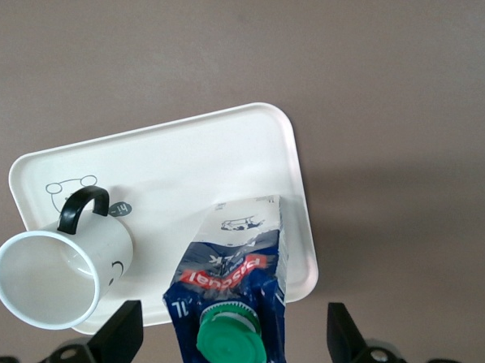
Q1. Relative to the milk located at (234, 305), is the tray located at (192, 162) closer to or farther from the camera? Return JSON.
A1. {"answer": "farther"}

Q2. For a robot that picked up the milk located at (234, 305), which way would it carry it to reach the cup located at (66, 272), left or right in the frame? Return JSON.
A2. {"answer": "left"}

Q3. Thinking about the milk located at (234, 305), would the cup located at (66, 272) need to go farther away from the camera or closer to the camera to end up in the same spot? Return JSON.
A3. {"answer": "closer"}

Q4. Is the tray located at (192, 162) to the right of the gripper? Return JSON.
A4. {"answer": false}

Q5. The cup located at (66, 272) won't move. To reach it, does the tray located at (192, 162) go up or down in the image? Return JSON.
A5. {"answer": "down"}

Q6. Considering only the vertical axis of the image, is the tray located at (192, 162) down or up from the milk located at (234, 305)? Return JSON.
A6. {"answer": "up"}

